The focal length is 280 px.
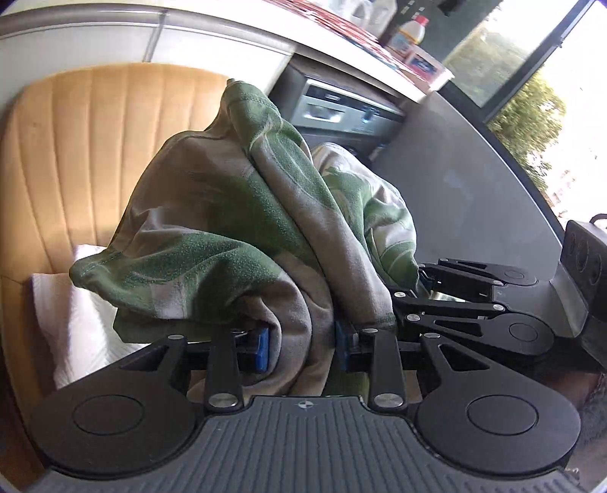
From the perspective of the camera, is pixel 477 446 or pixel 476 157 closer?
pixel 477 446

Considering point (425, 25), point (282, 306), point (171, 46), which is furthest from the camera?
point (425, 25)

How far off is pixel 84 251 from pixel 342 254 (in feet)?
1.276

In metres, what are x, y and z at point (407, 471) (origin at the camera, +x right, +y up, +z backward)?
(0.019, -0.041, -0.037)

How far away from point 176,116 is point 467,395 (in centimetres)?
41.6

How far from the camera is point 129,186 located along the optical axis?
0.347 m

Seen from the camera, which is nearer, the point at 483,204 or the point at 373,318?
the point at 373,318

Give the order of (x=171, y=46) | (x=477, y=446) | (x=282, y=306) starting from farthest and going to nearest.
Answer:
(x=171, y=46)
(x=282, y=306)
(x=477, y=446)

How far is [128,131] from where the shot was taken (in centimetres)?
29.1

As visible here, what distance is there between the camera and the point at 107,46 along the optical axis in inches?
8.68

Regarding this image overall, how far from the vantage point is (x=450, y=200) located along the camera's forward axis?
909mm

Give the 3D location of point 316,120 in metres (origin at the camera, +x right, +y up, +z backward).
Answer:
(0.029, 0.294, -0.596)

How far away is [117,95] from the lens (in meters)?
0.251

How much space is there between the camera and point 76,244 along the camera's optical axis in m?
0.315

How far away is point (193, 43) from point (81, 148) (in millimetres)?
218

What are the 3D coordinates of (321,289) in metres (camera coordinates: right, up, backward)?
(0.008, -0.018, -0.124)

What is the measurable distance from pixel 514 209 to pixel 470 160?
0.229 meters

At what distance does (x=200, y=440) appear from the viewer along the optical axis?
0.147 ft

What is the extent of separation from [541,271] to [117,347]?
1159 millimetres

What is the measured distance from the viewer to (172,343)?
3.22 inches

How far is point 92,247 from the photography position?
333 mm

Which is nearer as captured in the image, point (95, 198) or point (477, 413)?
point (477, 413)

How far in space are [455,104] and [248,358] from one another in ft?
3.779
